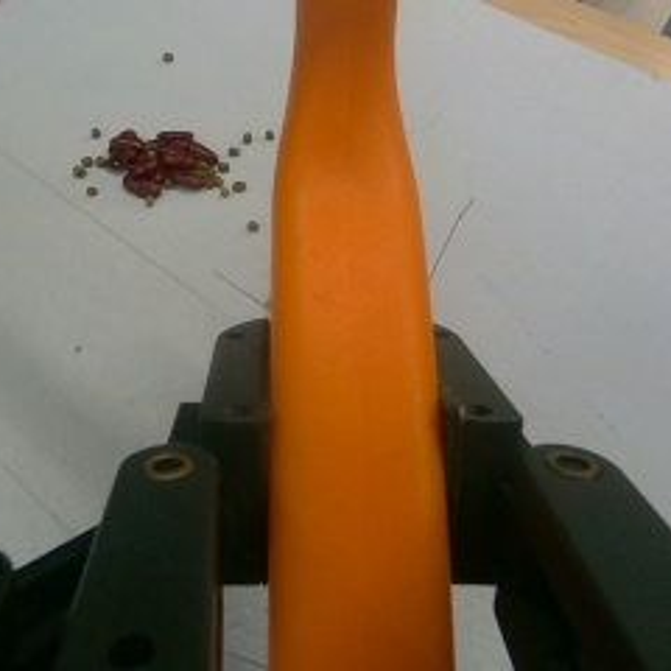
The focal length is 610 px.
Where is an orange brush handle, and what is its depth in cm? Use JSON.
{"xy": [353, 280], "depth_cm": 9.1}
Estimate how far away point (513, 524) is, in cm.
7.5
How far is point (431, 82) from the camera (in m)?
0.335
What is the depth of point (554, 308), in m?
0.249
